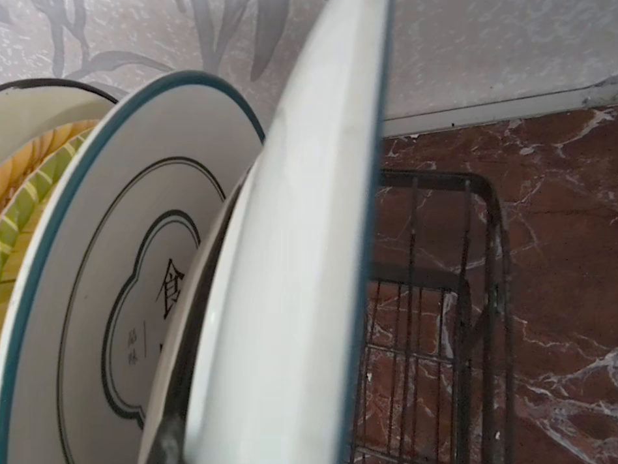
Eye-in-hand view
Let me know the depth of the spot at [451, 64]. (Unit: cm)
49.1
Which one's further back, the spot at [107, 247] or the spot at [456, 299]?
spot at [456, 299]
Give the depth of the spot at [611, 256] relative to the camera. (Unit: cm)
45.7
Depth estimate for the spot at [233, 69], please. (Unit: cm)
47.5
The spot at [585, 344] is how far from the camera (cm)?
43.8
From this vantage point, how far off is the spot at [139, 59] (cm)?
44.6
